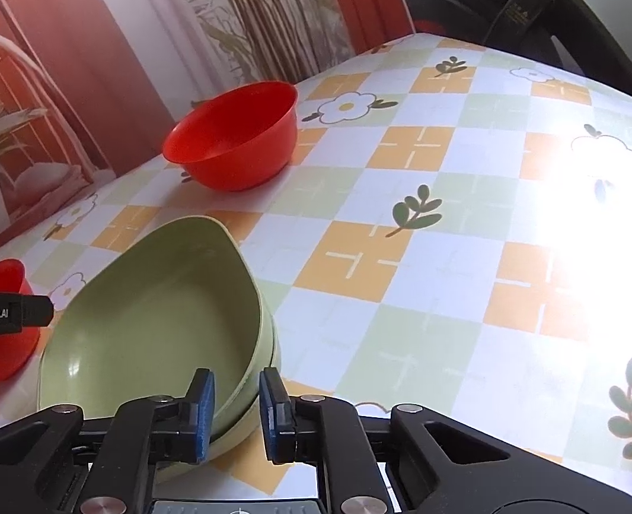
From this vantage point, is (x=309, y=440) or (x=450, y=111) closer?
(x=309, y=440)

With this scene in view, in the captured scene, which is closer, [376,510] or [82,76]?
[376,510]

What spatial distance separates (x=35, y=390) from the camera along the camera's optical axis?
0.850 feet

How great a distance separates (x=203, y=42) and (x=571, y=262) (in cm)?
51.5

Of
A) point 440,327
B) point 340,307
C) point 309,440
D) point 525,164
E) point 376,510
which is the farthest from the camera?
point 525,164

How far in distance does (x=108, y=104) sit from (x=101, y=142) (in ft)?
0.183

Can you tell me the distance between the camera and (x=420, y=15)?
0.693 metres

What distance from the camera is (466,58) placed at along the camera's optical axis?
0.396 meters

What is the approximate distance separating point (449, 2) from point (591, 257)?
1.942 ft

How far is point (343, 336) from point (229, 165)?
15.3cm

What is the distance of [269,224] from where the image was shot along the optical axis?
1.005 ft

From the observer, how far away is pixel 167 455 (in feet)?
0.270

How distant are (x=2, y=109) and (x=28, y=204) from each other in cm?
15.0

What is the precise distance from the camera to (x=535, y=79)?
0.342 meters

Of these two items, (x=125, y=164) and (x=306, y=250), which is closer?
(x=306, y=250)

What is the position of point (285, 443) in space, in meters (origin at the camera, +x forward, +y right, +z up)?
(0.091, -0.006, -0.041)

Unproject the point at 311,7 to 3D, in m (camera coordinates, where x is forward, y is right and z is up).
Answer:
(0.554, 0.007, 0.350)

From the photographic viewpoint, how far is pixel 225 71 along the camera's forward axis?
56.6cm

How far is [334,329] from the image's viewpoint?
9.02 inches

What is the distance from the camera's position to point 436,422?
0.085m

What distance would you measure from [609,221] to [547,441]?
13.6 centimetres

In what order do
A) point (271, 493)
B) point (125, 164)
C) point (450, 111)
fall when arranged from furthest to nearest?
1. point (125, 164)
2. point (450, 111)
3. point (271, 493)

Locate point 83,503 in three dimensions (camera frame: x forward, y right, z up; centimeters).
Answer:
(5.0, -3.2, -3.6)
